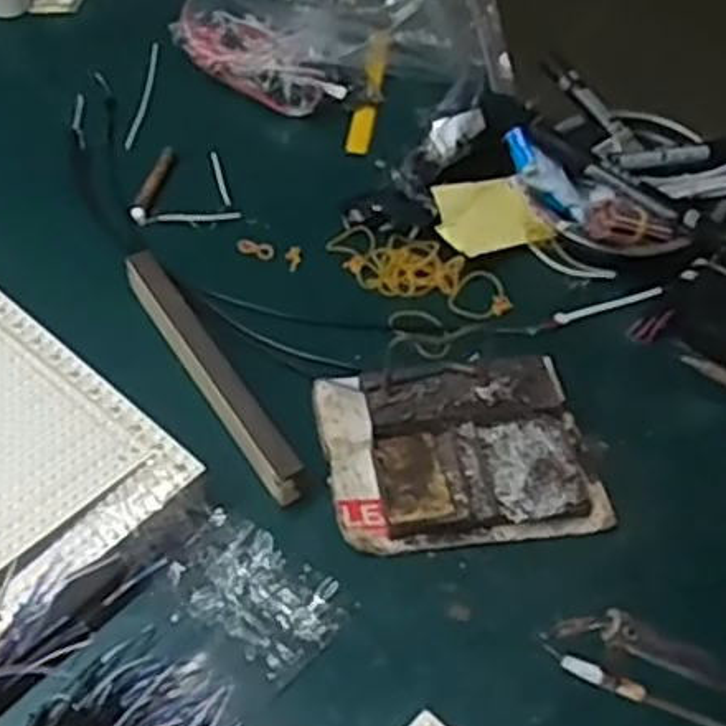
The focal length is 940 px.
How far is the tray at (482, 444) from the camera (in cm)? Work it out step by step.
Endpoints: (328, 479), (588, 450)
Actual span ≈ 14.8 cm
Apparent span = √((588 - 328)² + (479 - 450)²) = 262 px
Distance = focal length · actual span / apparent span = 940 · 14.8 / 262 = 53.1 cm
